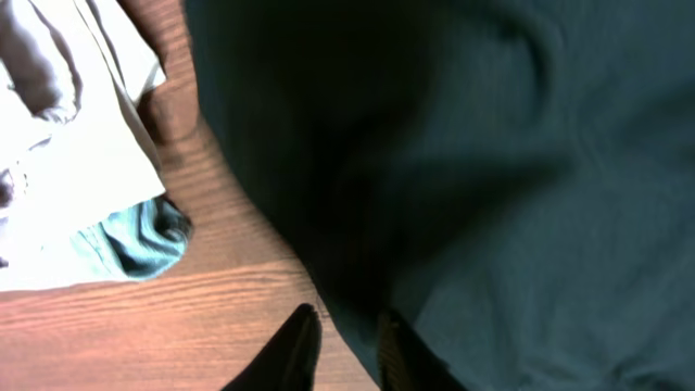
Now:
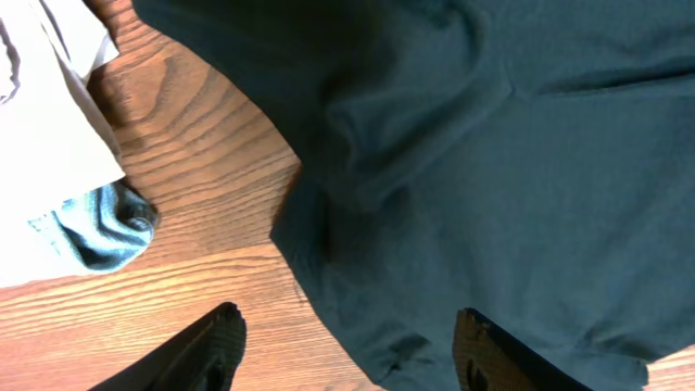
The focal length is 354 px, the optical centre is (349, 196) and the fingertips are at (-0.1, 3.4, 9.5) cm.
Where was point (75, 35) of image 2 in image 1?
[130, 62]
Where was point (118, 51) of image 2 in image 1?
[166, 76]
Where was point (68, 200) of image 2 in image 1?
[114, 213]
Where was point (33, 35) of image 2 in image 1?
[95, 63]
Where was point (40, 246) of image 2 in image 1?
[86, 252]
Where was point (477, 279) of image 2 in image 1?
[502, 318]
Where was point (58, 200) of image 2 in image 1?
[106, 213]
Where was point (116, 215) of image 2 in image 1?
[155, 226]
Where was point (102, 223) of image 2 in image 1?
[142, 233]
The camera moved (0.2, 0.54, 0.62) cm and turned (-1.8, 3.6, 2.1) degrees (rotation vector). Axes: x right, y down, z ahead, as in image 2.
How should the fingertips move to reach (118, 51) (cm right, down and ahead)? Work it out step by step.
Same point in image 1: (166, 76)
Lens distortion: small
Corrected for the turn = (166, 76) rotated by (1.8, -3.6, -2.1) degrees = (130, 66)
Shift in y = 66 − 51 = 15 px
Pixels from centre = 66 − 196 = -130 px
Depth = (focal length × move down − pixels from centre × move ahead) ÷ shift = (354 × 0.54 − (-130) × 0.62) ÷ 15 = (191.16 − (-80.6)) ÷ 15 = 271.76 ÷ 15 = 18.1 cm
Right of the camera = (x − centre x) × depth ÷ focal length = (118 − 349) × 18.1 ÷ 354 = -11.8 cm
Down from the camera = (y − centre y) × depth ÷ focal length = (51 − 196) × 18.1 ÷ 354 = -7.4 cm
Offset = (right, down, depth) − fingertips = (-11.8, -7.4, 18.1) − (-0.1, 3.4, 9.5) = (-11.7, -10.8, 8.6) cm
Between the fingers? no
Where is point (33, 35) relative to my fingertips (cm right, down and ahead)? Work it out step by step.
Same point in image 1: (95, 63)
Lens distortion: small
Corrected for the turn = (95, 63) rotated by (1.8, -3.6, -2.1) degrees = (51, 54)
Shift in y = 54 − 35 = 19 px
Pixels from centre = 54 − 196 = -142 px
Depth = (focal length × move down − pixels from centre × move ahead) ÷ shift = (354 × 0.54 − (-142) × 0.62) ÷ 19 = (191.16 − (-88.04)) ÷ 19 = 279.2 ÷ 19 = 14.7 cm
Right of the camera ≈ -13.3 cm
Down from the camera ≈ -6.8 cm
Offset = (right, down, depth) − fingertips = (-13.3, -6.8, 14.7) − (-0.1, 3.4, 9.5) = (-13.2, -10.2, 5.2) cm
Between the fingers? no
